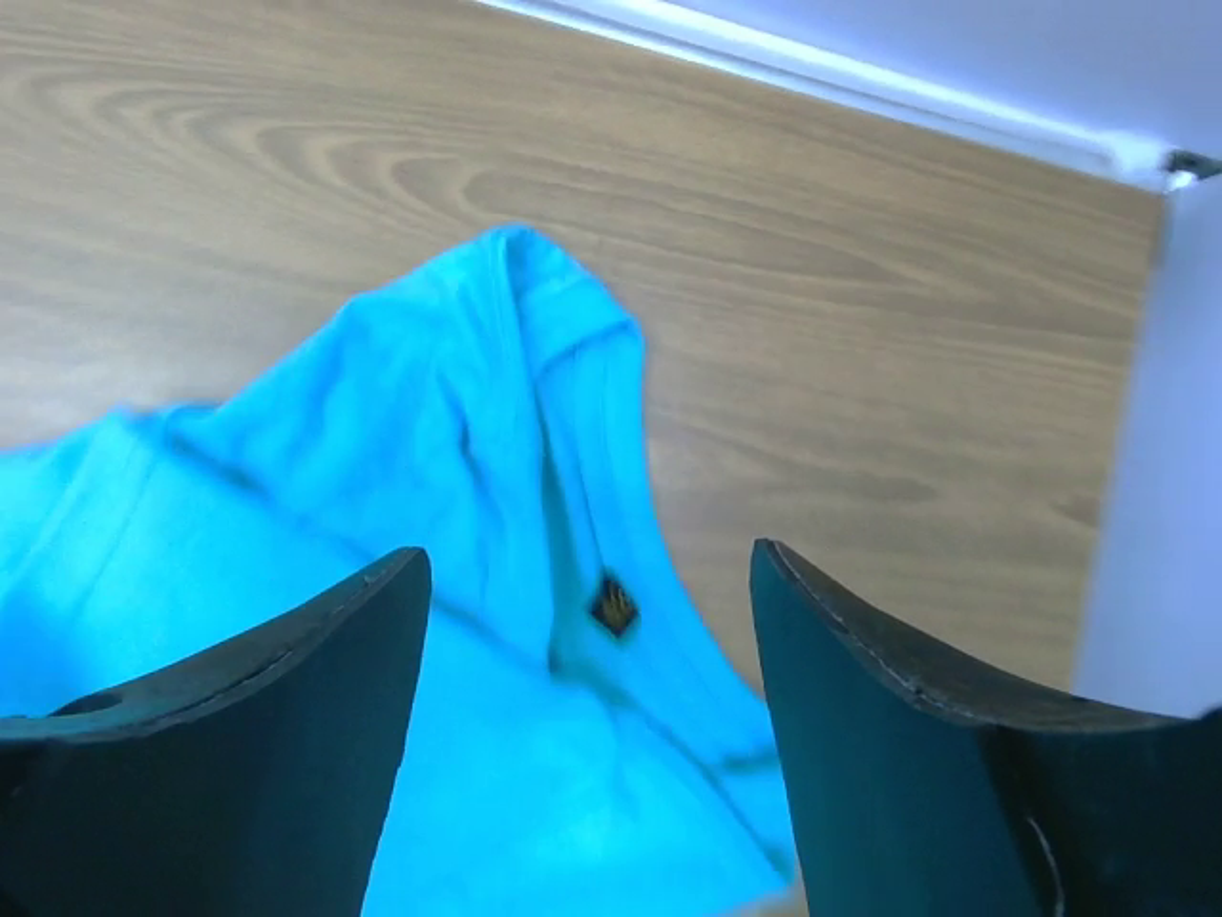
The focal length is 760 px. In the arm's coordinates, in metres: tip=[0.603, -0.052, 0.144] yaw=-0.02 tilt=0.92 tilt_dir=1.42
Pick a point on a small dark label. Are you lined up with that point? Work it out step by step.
Small dark label: at (617, 612)
Where the gripper would land if lowered vertically: (549, 532)
Gap right in the picture ~ 0.024 m
Gap up in the picture ~ -0.028 m
Picture right, in the arm's axes = (cos(yaw), sin(yaw)) = (cos(-0.02), sin(-0.02)) = (1.000, -0.020)
Picture up, in the arm's axes = (-sin(yaw), cos(yaw)) = (0.020, 1.000)
Move = gap right * picture right + gap up * picture up = 0.024 * (1.000, -0.020) + (-0.028) * (0.020, 1.000) = (0.023, -0.028) m
Goal = tip + move = (0.603, -0.052) + (0.023, -0.028) = (0.626, -0.080) m
Length of the move = sqrt(0.023**2 + (-0.028)**2) = 0.036 m
Lined up (within 0.02 m)? 0.036 >= 0.02, so no
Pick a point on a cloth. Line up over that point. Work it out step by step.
Cloth: at (592, 772)
Where the gripper would land if lowered vertically: (549, 532)
Gap right in the picture ~ 0.015 m
Gap up in the picture ~ -0.082 m
Picture right, in the arm's axes = (cos(yaw), sin(yaw)) = (cos(-0.02), sin(-0.02)) = (1.000, -0.020)
Picture up, in the arm's axes = (-sin(yaw), cos(yaw)) = (0.020, 1.000)
Move = gap right * picture right + gap up * picture up = 0.015 * (1.000, -0.020) + (-0.082) * (0.020, 1.000) = (0.013, -0.082) m
Goal = tip + move = (0.603, -0.052) + (0.013, -0.082) = (0.616, -0.134) m
Length of the move = sqrt(0.013**2 + (-0.082)**2) = 0.083 m
Lined up already (within 0.02 m)? 0.083 >= 0.02, so no
